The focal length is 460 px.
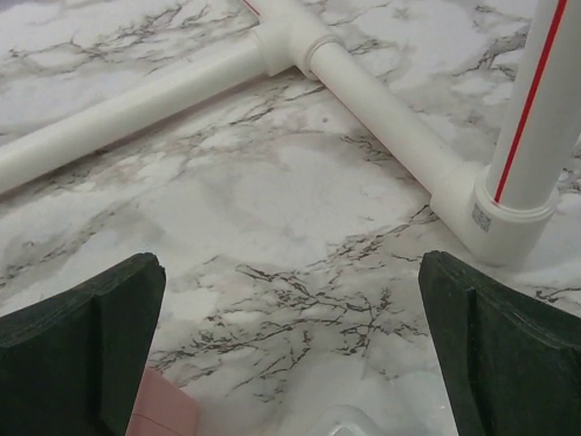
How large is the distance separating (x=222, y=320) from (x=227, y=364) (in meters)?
0.021

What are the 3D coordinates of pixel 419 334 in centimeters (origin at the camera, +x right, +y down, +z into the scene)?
(5.9, 5.3, 20.8)

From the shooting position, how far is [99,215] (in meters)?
0.275

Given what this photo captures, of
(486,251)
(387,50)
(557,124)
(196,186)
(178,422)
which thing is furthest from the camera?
(387,50)

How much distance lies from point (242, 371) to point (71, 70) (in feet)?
0.929

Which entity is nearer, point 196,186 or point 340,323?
point 340,323

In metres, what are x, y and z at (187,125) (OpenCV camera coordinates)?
(-0.069, -0.062, 0.308)

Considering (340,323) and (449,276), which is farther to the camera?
(340,323)

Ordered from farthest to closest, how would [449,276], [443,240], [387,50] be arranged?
[387,50]
[443,240]
[449,276]

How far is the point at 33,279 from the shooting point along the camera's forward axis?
25.7cm

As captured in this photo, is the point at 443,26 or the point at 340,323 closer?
the point at 340,323

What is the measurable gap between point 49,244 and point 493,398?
252 mm

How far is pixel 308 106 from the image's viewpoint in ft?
0.989

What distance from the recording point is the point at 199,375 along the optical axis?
0.700 feet

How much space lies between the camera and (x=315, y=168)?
27.2 cm

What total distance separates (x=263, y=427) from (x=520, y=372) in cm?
14.1

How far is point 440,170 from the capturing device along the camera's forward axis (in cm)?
22.5

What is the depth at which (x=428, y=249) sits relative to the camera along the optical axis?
231 mm

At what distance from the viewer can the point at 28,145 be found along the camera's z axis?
279mm

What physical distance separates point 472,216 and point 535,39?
0.279ft

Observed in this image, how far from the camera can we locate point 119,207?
10.88 inches

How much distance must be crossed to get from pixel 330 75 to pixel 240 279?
0.454ft

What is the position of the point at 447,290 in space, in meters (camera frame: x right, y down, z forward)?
(0.043, 0.020, 0.124)
